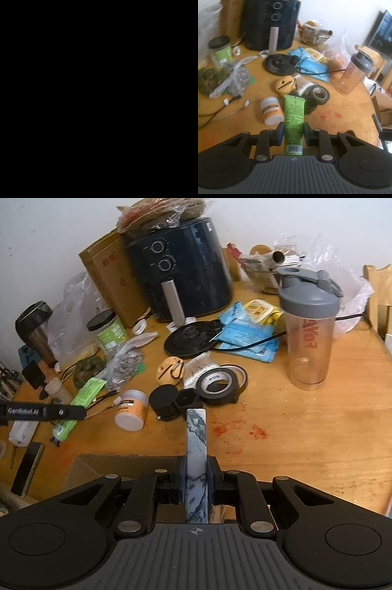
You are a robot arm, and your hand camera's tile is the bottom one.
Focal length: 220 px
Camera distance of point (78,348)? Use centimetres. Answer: 64.6 cm
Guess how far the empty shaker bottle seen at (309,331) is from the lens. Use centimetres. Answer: 28.3 cm
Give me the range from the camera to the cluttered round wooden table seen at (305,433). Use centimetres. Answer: 31.0 cm
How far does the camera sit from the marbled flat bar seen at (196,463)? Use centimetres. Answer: 12.0 cm
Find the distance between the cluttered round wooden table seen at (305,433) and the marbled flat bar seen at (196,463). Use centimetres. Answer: 24.9 cm
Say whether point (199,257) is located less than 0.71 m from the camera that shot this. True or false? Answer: true
